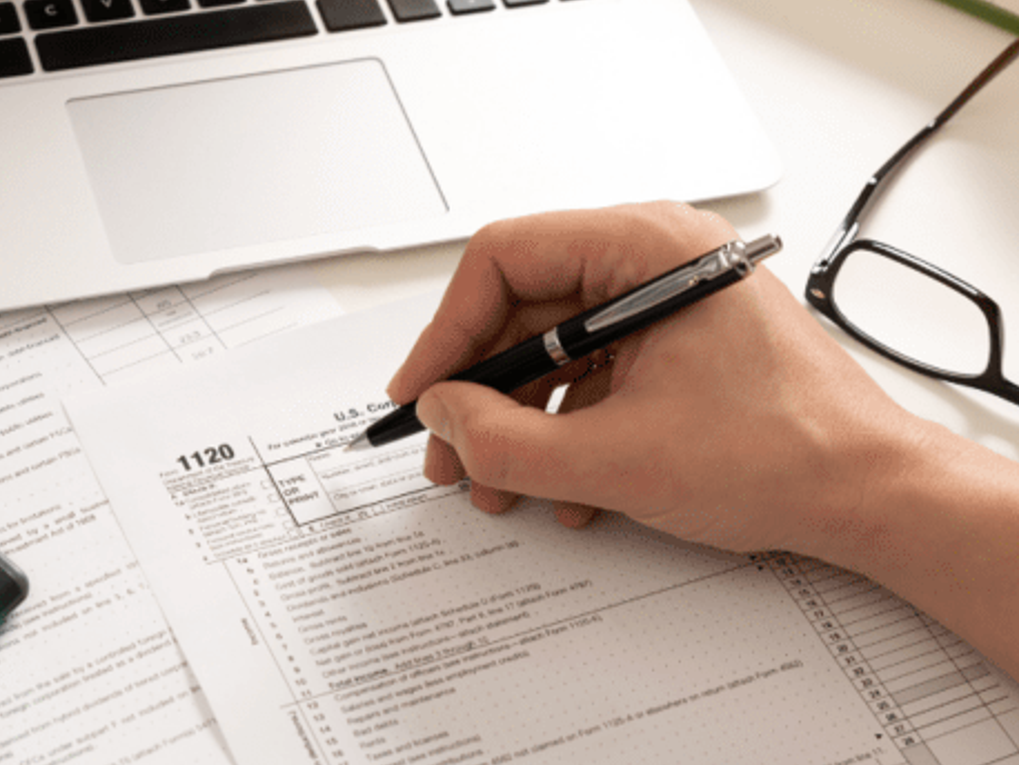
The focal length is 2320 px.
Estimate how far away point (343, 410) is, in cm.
66.2
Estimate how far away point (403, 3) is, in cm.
77.2
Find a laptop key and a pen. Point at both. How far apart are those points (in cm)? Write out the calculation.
Laptop key: pixel (174, 36), depth ~ 75.7 cm
Pen: pixel (588, 332), depth ~ 61.8 cm
Offset in the image plane ~ 14.8 cm
Depth offset = 75.7 - 61.8 = 13.9 cm
Total distance = sqrt(offset in the image plane**2 + depth offset**2) = sqrt(14.8**2 + 13.9**2) = 20.3 cm
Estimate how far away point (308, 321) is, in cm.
69.1
